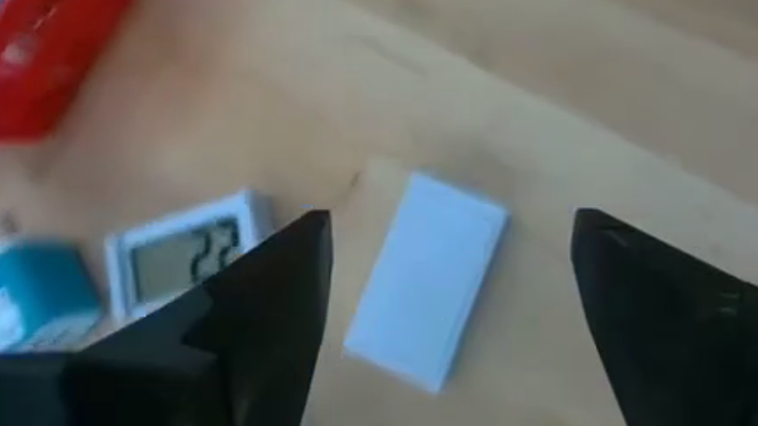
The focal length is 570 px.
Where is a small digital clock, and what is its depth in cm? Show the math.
Position in the image: (190, 254)
Opposite edges: (110, 282), (271, 222)
Size in pixels = sqrt((271 - 110)^2 + (282 - 222)^2) = 172 px
Real size ≈ 6.4 cm
Distance from the camera = focal length * real size / size in pixels = 570 * 6.4 / 172 = 21.2 cm
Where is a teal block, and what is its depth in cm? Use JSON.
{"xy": [23, 296], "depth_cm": 19.9}
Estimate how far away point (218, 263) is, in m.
0.205
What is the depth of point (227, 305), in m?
0.067
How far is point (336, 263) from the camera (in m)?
0.208
